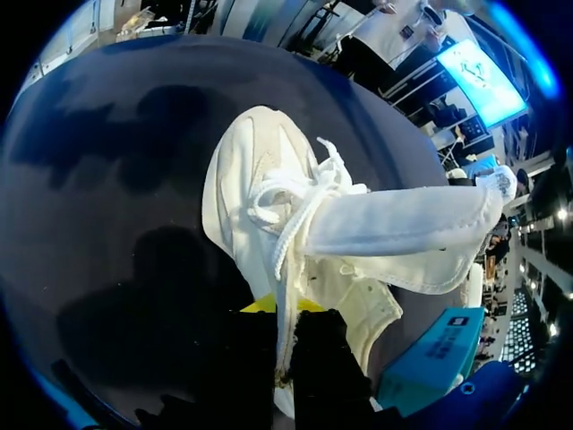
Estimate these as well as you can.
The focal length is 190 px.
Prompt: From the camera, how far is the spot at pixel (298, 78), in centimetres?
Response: Roughly 27.9 cm

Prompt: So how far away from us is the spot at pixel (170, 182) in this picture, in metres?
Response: Roughly 0.159 m

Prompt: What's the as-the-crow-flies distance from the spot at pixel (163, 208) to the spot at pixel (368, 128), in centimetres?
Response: Roughly 38.1 cm

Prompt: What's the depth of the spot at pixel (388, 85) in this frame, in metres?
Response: Roughly 1.889 m

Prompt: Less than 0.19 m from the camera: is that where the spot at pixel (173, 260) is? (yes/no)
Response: Yes

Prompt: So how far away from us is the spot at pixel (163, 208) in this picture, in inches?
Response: Roughly 6.0 in

